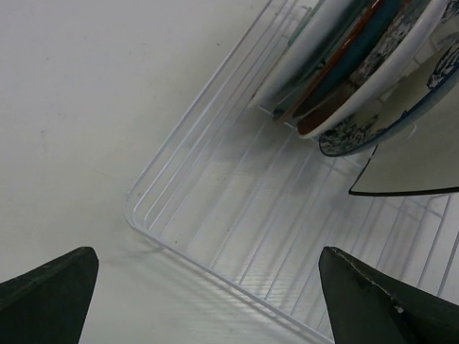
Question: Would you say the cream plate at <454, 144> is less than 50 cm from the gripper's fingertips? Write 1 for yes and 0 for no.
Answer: 1

